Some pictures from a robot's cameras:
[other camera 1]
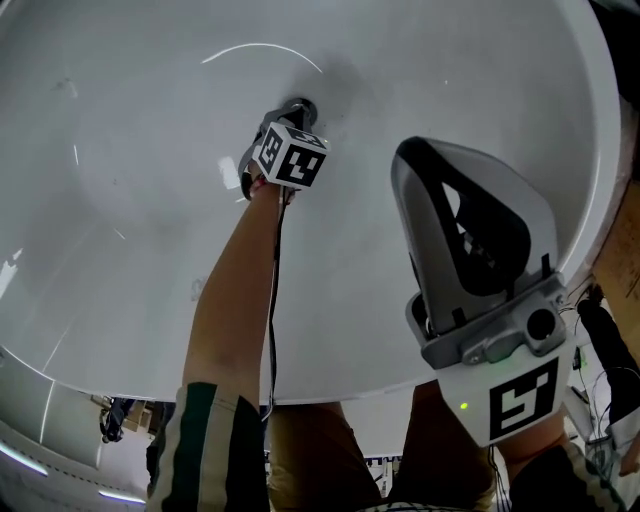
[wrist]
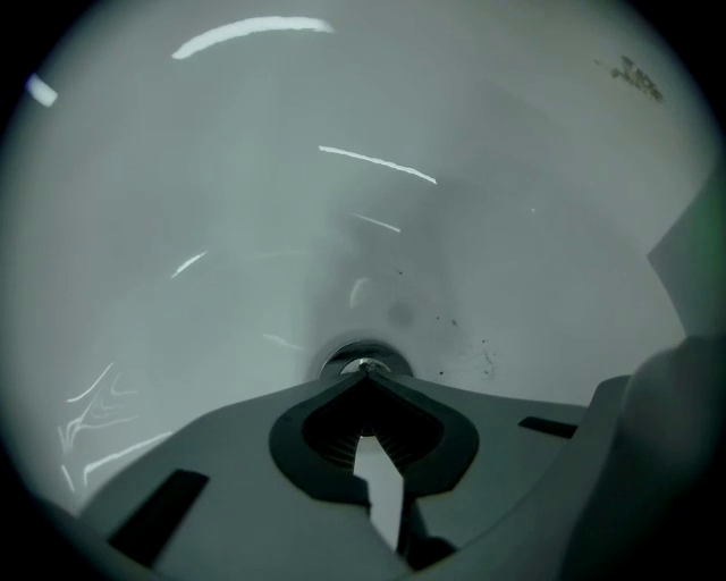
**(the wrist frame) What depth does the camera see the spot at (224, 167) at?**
About 13.2 cm.

